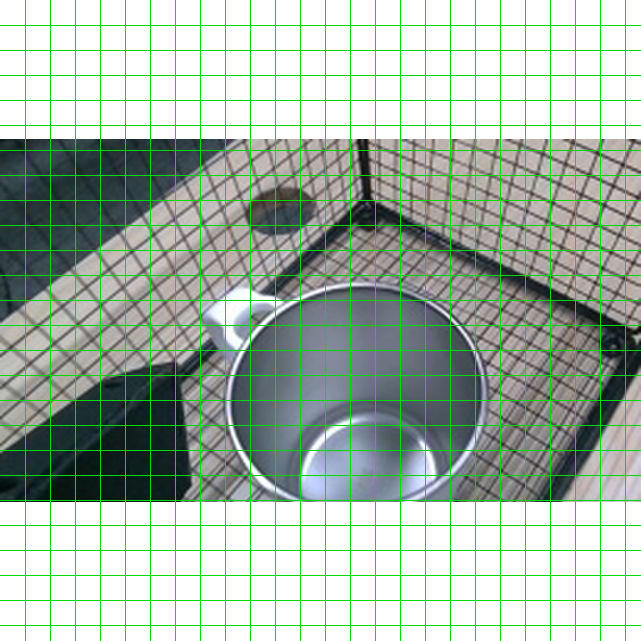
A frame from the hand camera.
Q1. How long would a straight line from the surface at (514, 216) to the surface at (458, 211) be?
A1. Roughly 40 mm.

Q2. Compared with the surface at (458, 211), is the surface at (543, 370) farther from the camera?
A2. No.

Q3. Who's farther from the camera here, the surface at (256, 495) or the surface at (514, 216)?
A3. The surface at (514, 216).

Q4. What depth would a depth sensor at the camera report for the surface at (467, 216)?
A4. Roughly 367 mm.

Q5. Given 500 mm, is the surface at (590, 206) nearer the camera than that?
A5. Yes.

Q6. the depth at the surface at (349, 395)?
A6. Roughly 271 mm.

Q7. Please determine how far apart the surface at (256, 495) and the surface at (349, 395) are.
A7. Roughly 70 mm.

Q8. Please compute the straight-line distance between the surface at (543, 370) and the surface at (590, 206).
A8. Roughly 149 mm.

